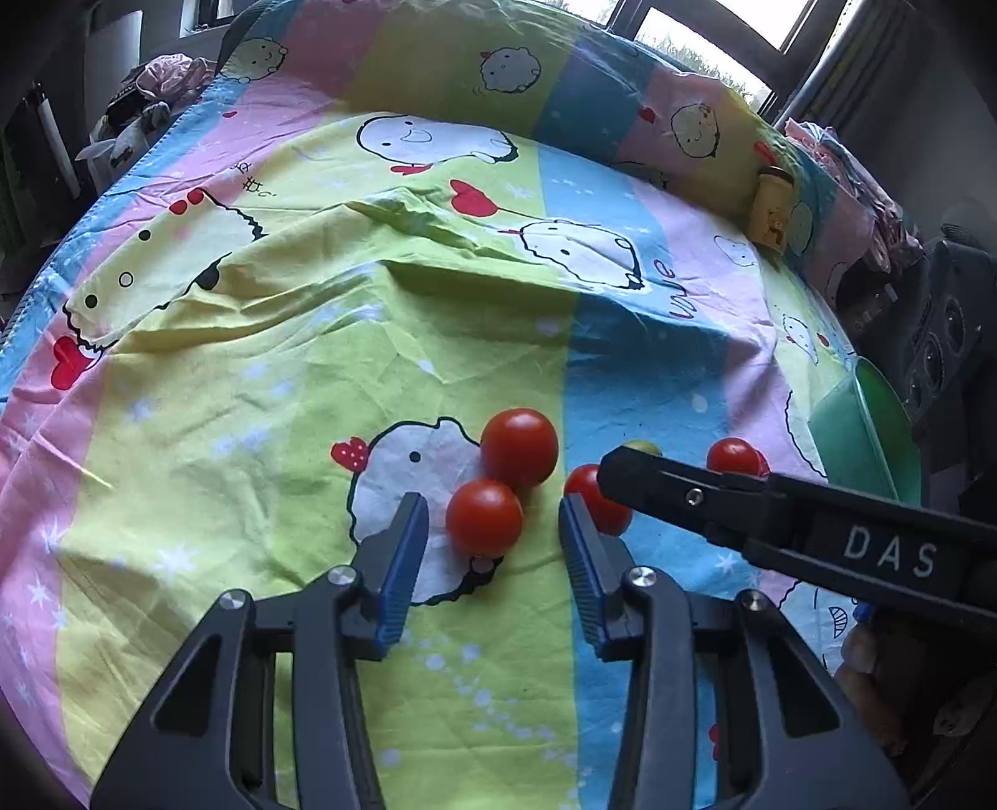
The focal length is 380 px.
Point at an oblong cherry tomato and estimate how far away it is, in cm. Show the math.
Pixel: (517, 437)
Edge pixels: (519, 408), (519, 488)
Apparent size = 488 - 408 = 80 px
Actual size: about 3.1 cm
Distance from the camera = focal length * actual size / apparent size = 380 * 3.1 / 80 = 14.7 cm
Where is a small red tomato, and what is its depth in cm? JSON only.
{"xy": [610, 518], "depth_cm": 14.2}
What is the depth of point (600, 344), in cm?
19.5
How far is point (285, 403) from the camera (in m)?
0.128
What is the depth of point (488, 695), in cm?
11.0
